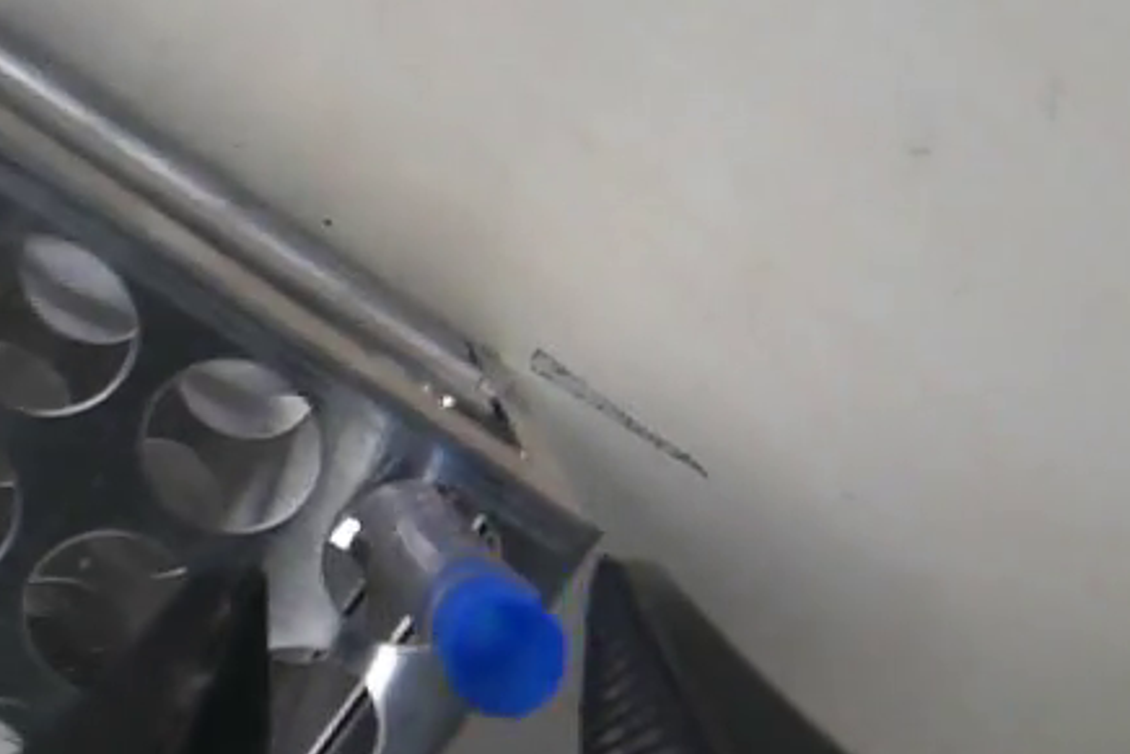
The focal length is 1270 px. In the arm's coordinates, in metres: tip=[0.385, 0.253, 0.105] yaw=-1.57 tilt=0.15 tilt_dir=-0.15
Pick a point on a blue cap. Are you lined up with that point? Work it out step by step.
Blue cap: at (504, 641)
Spot straight below the gripper: (426, 614)
Gap right in the image ≈ 0.007 m
Gap up in the image ≈ 0.000 m
Image right, in the arm's axes = (cos(yaw), sin(yaw)) = (cos(-1.57), sin(-1.57)) = (0.001, -1.000)
Image up, in the arm's axes = (-sin(yaw), cos(yaw)) = (1.000, 0.001)
Move = gap right × image right + gap up × image up = 0.007 × (0.001, -1.000) + 0.000 × (1.000, 0.001) = (0.000, -0.007) m
New position = tip + move = (0.385, 0.253) + (0.000, -0.007) = (0.385, 0.246) m
Length of the move = √(0.000² + (-0.007)²) = 0.007 m
Lined up (within 0.02 m)? 0.007 < 0.02, so yes
